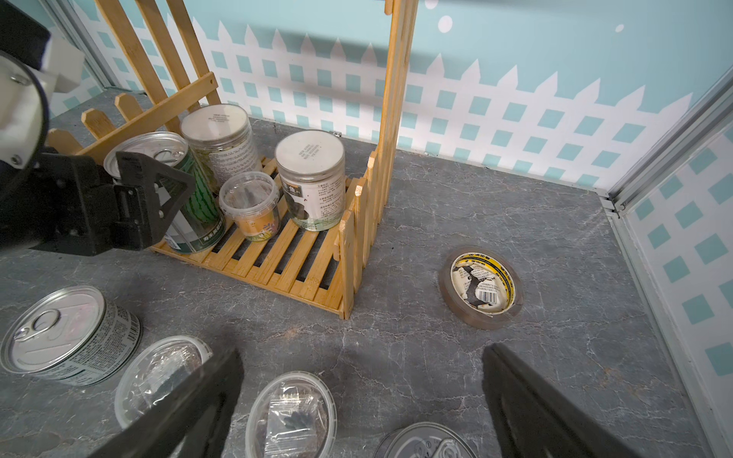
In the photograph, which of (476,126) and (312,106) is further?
(312,106)

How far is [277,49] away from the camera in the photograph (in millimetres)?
503

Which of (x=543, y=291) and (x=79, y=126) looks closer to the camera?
(x=543, y=291)

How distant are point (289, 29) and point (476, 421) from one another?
61.2 cm

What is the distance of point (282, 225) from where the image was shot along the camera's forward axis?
38.5 cm

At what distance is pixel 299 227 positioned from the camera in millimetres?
371

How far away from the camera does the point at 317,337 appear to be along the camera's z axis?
300 millimetres

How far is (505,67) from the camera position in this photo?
1.378 ft

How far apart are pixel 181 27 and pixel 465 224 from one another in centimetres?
47.0

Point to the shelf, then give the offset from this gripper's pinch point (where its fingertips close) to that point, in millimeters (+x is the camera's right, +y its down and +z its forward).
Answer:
[302,269], offset (-80, 9, 250)

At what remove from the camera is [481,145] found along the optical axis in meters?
0.521

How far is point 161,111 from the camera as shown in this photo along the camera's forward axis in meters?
0.322

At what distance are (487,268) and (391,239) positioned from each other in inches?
5.46

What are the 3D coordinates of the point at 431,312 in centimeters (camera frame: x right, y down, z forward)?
(8.9, 10.7, 32.3)

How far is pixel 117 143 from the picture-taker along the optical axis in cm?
28.6

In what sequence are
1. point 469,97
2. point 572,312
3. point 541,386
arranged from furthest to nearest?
point 469,97 → point 572,312 → point 541,386

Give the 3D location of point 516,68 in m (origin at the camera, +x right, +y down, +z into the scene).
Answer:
(0.253, -0.232, 0.417)

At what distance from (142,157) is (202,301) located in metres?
0.193
